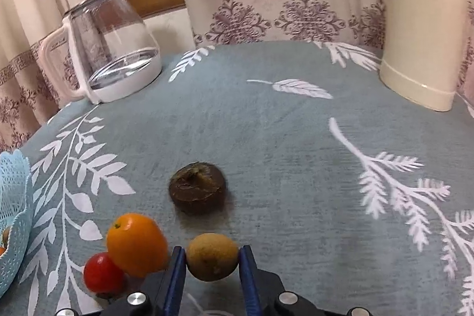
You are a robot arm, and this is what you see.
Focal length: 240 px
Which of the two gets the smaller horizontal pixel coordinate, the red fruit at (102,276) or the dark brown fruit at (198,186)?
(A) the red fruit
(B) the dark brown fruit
A

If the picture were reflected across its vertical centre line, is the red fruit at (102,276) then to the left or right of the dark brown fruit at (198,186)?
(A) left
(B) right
B

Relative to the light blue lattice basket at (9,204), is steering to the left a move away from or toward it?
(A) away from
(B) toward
B

